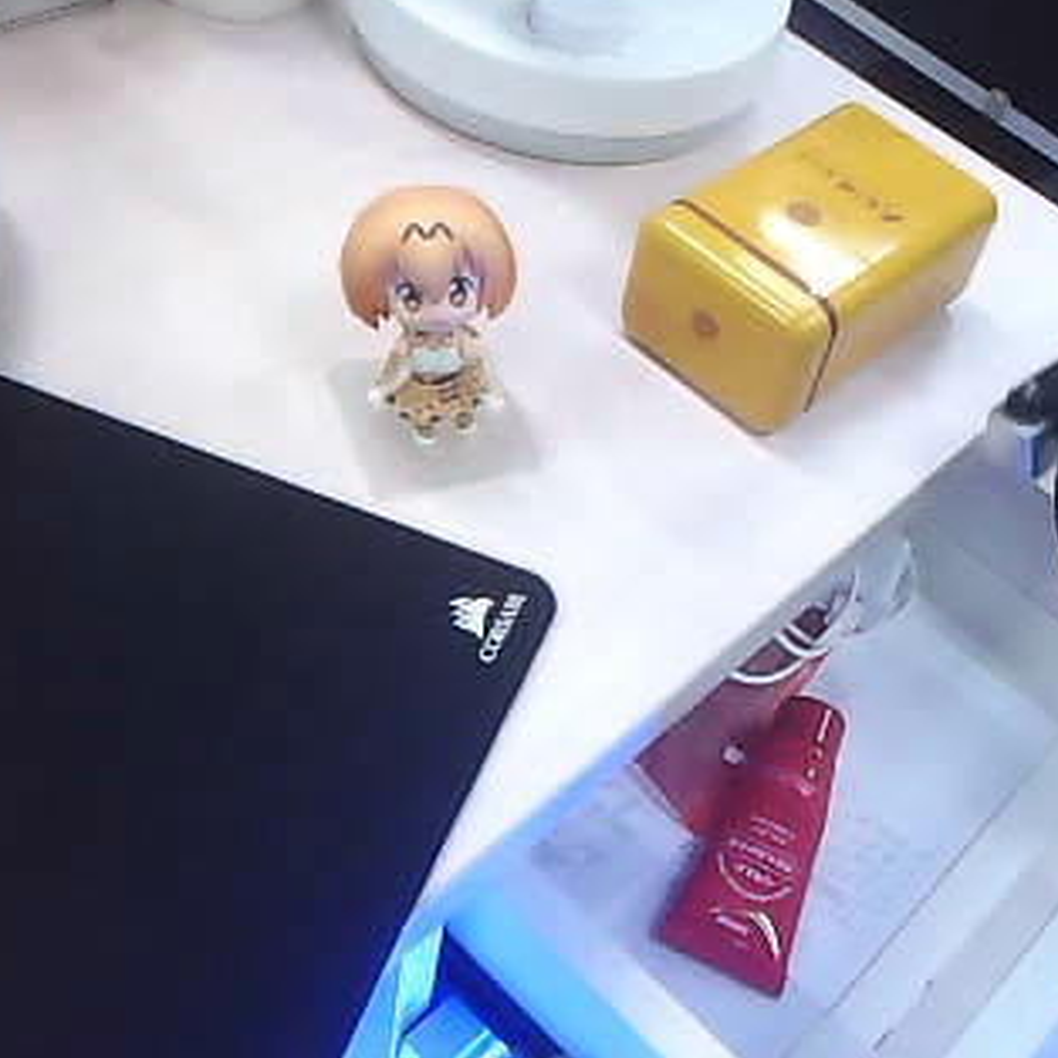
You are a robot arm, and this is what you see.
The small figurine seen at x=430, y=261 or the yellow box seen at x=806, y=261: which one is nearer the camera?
the small figurine
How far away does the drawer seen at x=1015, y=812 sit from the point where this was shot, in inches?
27.4 in
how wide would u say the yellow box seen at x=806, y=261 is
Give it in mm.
90 mm
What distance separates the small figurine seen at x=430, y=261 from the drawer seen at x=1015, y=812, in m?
0.384 m
